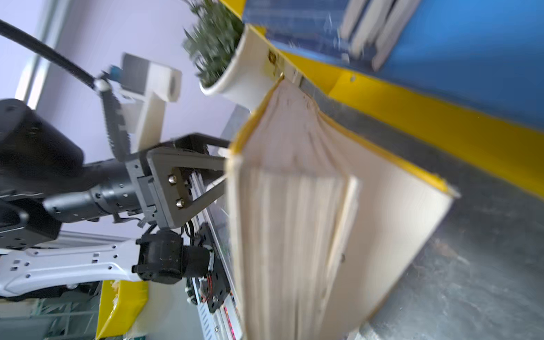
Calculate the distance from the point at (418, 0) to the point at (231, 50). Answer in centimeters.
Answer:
roughly 29.7 cm
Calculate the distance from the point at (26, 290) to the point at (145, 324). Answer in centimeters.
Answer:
roughly 40.9 cm
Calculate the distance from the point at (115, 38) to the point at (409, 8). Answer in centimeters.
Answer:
roughly 58.6 cm
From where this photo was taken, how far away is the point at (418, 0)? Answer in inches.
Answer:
roughly 6.2 in
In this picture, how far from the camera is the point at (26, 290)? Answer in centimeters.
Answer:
roughly 38.6 cm
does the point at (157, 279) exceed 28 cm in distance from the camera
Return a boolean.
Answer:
true
